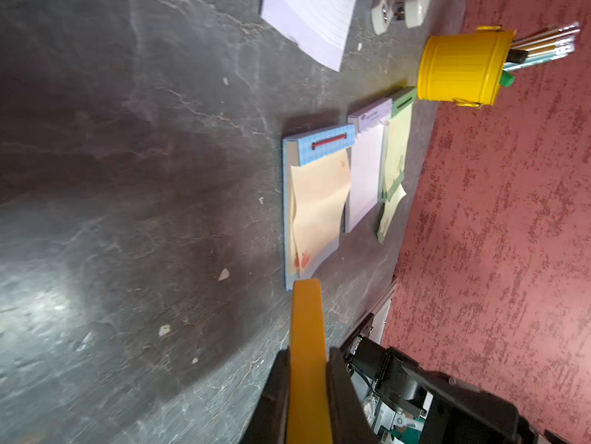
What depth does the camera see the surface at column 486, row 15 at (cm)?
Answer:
55.7cm, roughly.
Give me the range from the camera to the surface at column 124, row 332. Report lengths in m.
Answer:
0.143m, roughly.
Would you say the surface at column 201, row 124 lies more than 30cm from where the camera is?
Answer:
nope
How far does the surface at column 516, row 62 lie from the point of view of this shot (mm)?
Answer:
The camera is 332mm from the surface at column 516, row 62.
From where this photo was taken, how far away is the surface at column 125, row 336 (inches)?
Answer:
It's 5.7in away.
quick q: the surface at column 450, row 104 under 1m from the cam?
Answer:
yep
